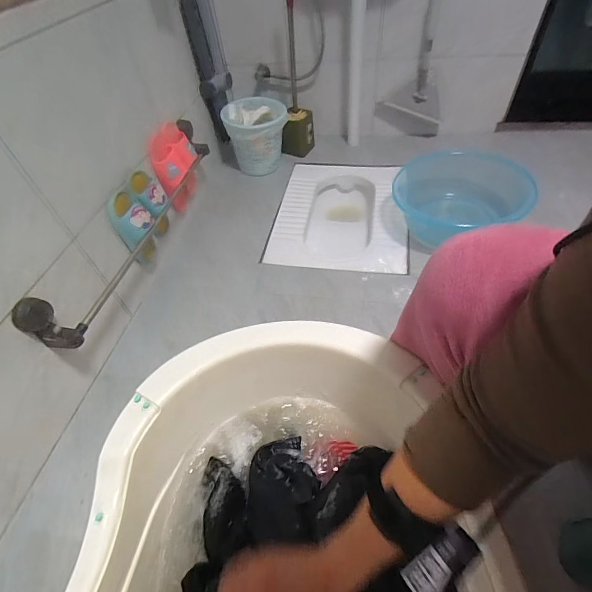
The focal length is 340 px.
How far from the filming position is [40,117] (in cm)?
64.0

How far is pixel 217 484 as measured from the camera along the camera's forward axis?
55.3 centimetres

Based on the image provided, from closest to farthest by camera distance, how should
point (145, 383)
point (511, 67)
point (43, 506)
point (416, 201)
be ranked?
point (145, 383) < point (43, 506) < point (416, 201) < point (511, 67)

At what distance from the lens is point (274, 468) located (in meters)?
0.603

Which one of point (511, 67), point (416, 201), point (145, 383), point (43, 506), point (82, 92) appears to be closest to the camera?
point (145, 383)

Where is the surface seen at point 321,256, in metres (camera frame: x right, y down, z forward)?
(0.079, -0.124, 1.068)

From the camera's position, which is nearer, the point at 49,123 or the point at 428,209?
the point at 49,123

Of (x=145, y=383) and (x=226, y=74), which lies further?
(x=226, y=74)

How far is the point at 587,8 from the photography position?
1.125 meters

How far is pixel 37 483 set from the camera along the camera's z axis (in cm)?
66.3

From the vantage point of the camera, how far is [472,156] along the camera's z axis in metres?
1.067

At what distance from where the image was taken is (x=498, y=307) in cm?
29.8

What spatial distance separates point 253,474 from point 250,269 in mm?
576

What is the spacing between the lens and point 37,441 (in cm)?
66.1

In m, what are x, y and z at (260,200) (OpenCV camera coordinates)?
(-0.136, -0.361, 1.301)

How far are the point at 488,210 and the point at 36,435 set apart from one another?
1322mm

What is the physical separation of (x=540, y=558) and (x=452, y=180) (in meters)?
0.972

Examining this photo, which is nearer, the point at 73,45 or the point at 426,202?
the point at 73,45

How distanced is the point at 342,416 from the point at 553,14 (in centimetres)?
148.6

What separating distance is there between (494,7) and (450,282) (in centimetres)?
126.4

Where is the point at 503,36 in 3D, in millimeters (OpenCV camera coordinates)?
(697, -873, 1154)

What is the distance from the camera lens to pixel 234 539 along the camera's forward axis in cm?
49.6

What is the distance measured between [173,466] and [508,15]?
62.30 inches
